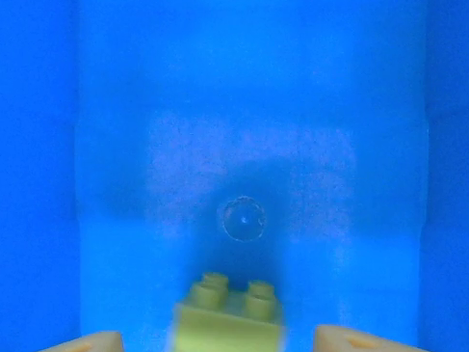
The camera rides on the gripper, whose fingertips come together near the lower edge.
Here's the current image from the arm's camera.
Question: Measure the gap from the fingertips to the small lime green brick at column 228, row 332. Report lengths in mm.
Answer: 14 millimetres

